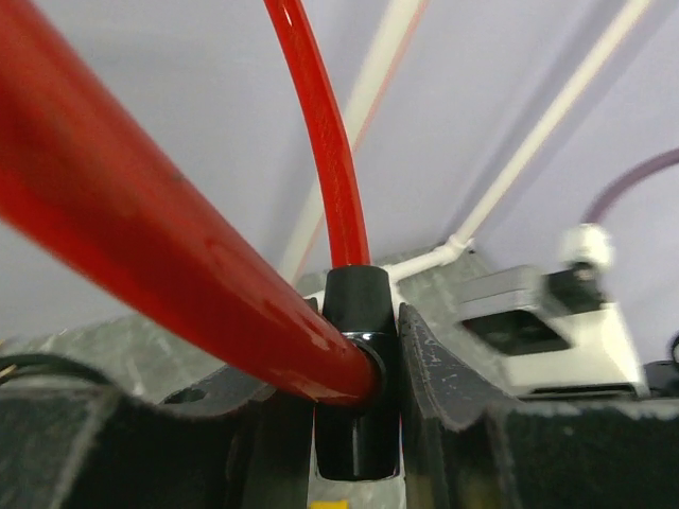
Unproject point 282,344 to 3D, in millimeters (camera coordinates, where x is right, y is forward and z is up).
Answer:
(-8, 69, -13)

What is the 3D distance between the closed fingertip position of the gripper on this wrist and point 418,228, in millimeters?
627

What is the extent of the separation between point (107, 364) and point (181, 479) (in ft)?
1.600

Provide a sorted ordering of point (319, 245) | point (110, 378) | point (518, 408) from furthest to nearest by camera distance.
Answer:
point (319, 245)
point (110, 378)
point (518, 408)

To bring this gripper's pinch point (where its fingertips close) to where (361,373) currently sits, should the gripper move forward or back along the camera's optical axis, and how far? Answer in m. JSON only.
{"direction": "back", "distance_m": 0.052}

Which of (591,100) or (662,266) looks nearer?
(662,266)

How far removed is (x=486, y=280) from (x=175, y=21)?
0.287 meters

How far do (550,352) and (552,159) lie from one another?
644 mm

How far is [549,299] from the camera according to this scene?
0.186 metres

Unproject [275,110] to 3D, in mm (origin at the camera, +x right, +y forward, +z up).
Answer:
(-59, 437, 135)

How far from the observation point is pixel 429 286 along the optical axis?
2.426 feet

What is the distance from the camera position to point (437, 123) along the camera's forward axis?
588mm

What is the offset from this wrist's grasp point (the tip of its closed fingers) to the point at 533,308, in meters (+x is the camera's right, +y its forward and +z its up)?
(0.071, 0.032, -0.004)

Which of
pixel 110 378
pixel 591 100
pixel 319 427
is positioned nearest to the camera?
pixel 319 427

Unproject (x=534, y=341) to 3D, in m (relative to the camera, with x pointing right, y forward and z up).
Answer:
(0.089, 0.201, -0.040)

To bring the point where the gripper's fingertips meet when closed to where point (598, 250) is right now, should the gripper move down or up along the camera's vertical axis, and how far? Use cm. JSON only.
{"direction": "up", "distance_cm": 2.0}

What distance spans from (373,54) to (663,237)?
1.841 ft

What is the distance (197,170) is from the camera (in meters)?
0.441

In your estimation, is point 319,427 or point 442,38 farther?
point 442,38

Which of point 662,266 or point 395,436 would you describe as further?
point 662,266

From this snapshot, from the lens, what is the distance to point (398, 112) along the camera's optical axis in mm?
535

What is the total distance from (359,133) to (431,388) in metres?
0.318

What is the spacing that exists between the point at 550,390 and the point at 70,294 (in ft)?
1.441

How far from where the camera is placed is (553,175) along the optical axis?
755 millimetres

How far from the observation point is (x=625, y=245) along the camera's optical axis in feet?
2.230

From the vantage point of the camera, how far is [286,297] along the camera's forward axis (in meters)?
0.070

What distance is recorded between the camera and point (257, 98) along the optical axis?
1.368 ft
